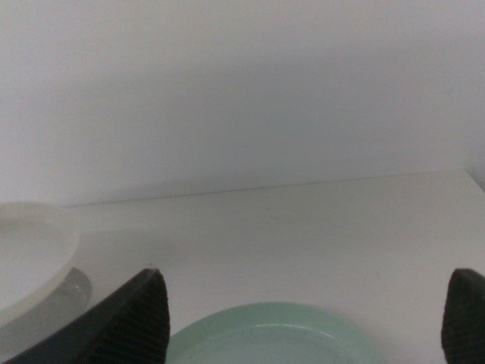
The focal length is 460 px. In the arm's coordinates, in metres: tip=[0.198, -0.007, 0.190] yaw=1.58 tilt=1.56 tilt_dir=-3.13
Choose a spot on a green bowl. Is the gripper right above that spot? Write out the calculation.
Green bowl: pixel (277, 339)
Where the gripper would land: below the image
Error right in the image: about -0.031 m
Error up in the image: about 0.206 m
Image right, in the arm's axes = (cos(yaw), sin(yaw)) = (cos(1.58), sin(1.58)) = (-0.009, 1.000)
Image up, in the arm's axes = (-sin(yaw), cos(yaw)) = (-1.000, -0.009)
Move = error right * image right + error up * image up = -0.031 * (-0.009, 1.000) + 0.206 * (-1.000, -0.009) = (-0.206, -0.033) m
New position = tip + move = (0.198, -0.007) + (-0.206, -0.033) = (-0.008, -0.040) m
Length of the move = sqrt((-0.206)^2 + (-0.033)^2) = 0.209 m
Lined up (within 0.02 m)? 0.209 >= 0.02, so no
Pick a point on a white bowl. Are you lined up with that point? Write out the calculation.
White bowl: pixel (9, 258)
Where the gripper would land: below the image
Error right in the image: about -0.281 m
Error up in the image: about 0.280 m
Image right, in the arm's axes = (cos(yaw), sin(yaw)) = (cos(1.58), sin(1.58)) = (-0.009, 1.000)
Image up, in the arm's axes = (-sin(yaw), cos(yaw)) = (-1.000, -0.009)
Move = error right * image right + error up * image up = -0.281 * (-0.009, 1.000) + 0.280 * (-1.000, -0.009) = (-0.277, -0.284) m
New position = tip + move = (0.198, -0.007) + (-0.277, -0.284) = (-0.079, -0.291) m
Length of the move = sqrt((-0.277)^2 + (-0.284)^2) = 0.397 m
Lined up (within 0.02 m)? 0.397 >= 0.02, so no
